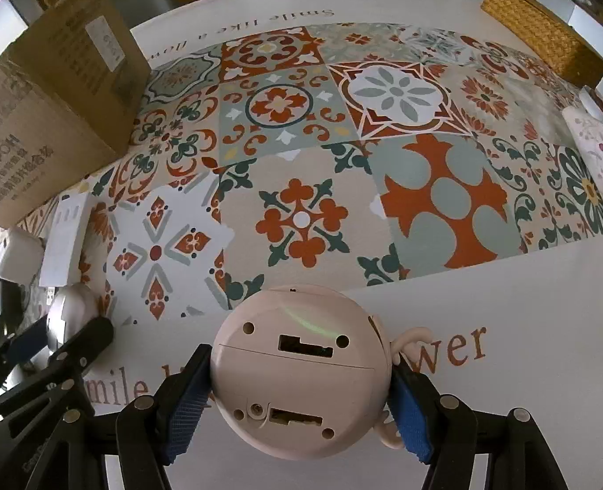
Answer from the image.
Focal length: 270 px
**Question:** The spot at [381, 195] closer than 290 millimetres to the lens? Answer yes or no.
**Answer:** Yes

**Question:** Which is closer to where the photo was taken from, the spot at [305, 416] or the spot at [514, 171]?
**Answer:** The spot at [305, 416], it seems.

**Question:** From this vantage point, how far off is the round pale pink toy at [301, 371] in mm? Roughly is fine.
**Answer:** Estimated at 84 millimetres.

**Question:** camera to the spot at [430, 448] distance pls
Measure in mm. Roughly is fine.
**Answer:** Somewhere near 52 millimetres.

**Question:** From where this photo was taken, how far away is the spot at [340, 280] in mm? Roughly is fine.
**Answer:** 137 millimetres, roughly.

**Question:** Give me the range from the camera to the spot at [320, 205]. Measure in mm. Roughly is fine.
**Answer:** Somewhere near 152 millimetres.

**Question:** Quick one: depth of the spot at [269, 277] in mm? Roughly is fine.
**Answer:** 140 millimetres.

